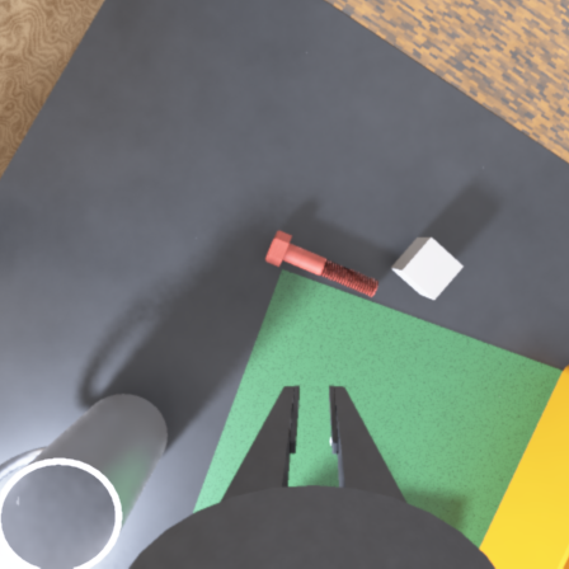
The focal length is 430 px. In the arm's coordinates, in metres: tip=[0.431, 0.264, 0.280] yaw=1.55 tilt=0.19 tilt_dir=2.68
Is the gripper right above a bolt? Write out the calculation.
Bolt: pixel (318, 264)
Going straight down, the gripper lands at: (294, 300)
Gap right in the picture ≈ 0.019 m
Gap up in the picture ≈ 0.033 m
Picture right, in the arm's axes = (cos(yaw), sin(yaw)) = (cos(1.55), sin(1.55)) = (0.021, 1.000)
Picture up, in the arm's axes = (-sin(yaw), cos(yaw)) = (-1.000, 0.021)
Move = gap right × picture right + gap up × picture up = 0.019 × (0.021, 1.000) + 0.033 × (-1.000, 0.021) = (-0.033, 0.020) m
New position = tip + move = (0.431, 0.264) + (-0.033, 0.020) = (0.398, 0.284) m
Length of the move = √((-0.033)² + 0.020²) = 0.039 m
Lined up (within 0.02 m)? 0.039 ≥ 0.02, so no
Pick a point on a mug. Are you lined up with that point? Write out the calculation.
Mug: pixel (70, 497)
Going straight down, the gripper lands at: (294, 300)
Gap right in the picture ≈ -0.175 m
Gap up in the picture ≈ -0.145 m
Picture right, in the arm's axes = (cos(yaw), sin(yaw)) = (cos(1.55), sin(1.55)) = (0.021, 1.000)
Picture up, in the arm's axes = (-sin(yaw), cos(yaw)) = (-1.000, 0.021)
Move = gap right × picture right + gap up × picture up = -0.175 × (0.021, 1.000) + (-0.145) × (-1.000, 0.021) = (0.141, -0.178) m
New position = tip + move = (0.431, 0.264) + (0.141, -0.178) = (0.572, 0.086) m
Length of the move = √(0.141² + (-0.178)²) = 0.227 m
Lined up (within 0.02 m)? 0.227 ≥ 0.02, so no
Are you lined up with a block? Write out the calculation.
Block: pixel (427, 267)
Going straight down, the gripper lands at: (294, 300)
Gap right in the picture ≈ 0.109 m
Gap up in the picture ≈ 0.032 m
Picture right, in the arm's axes = (cos(yaw), sin(yaw)) = (cos(1.55), sin(1.55)) = (0.021, 1.000)
Picture up, in the arm's axes = (-sin(yaw), cos(yaw)) = (-1.000, 0.021)
Move = gap right × picture right + gap up × picture up = 0.109 × (0.021, 1.000) + 0.032 × (-1.000, 0.021) = (-0.030, 0.110) m
New position = tip + move = (0.431, 0.264) + (-0.030, 0.110) = (0.401, 0.374) m
Length of the move = √((-0.030)² + 0.110²) = 0.114 m
Lined up (within 0.02 m)? 0.114 ≥ 0.02, so no
